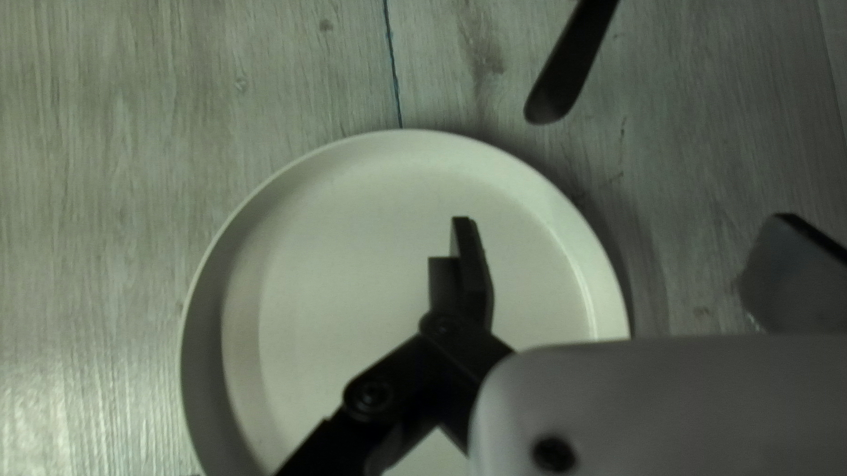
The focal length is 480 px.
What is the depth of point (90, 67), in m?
0.287
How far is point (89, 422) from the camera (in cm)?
26.7
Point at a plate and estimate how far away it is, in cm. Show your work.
Pixel: (307, 296)
Edge pixels: (181, 354), (572, 204)
Span in the image = √((572 - 181)² + (354 - 204)²) = 419 px
True span ≈ 23.6 cm
Depth = focal length · true span / span in the image = 480 · 23.6 / 419 = 27.0 cm
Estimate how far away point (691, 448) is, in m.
0.067
